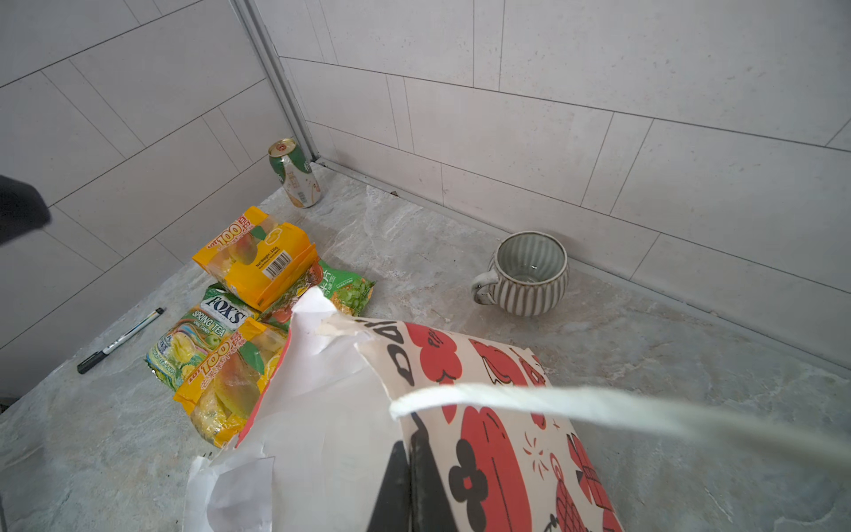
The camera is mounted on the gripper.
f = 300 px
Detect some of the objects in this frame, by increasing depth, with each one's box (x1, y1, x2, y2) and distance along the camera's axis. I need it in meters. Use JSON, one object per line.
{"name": "yellow snack packet", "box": [173, 318, 286, 447], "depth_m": 0.361}
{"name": "striped ceramic mug", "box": [471, 231, 569, 317], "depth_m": 0.439}
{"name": "green candy bag", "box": [146, 283, 258, 391], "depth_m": 0.447}
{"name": "yellow snack packet", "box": [193, 207, 318, 311], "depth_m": 0.465}
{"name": "green gold can", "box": [268, 139, 321, 208], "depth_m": 0.565}

